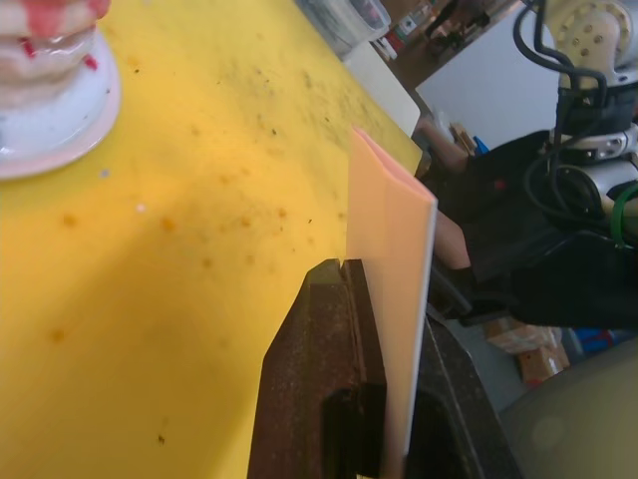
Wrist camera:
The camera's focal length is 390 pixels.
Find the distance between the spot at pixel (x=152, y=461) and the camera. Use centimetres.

10.7 cm

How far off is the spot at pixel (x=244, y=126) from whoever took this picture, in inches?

8.6 in

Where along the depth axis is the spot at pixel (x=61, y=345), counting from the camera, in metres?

0.105 m

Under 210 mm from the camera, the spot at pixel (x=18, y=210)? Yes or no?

Yes

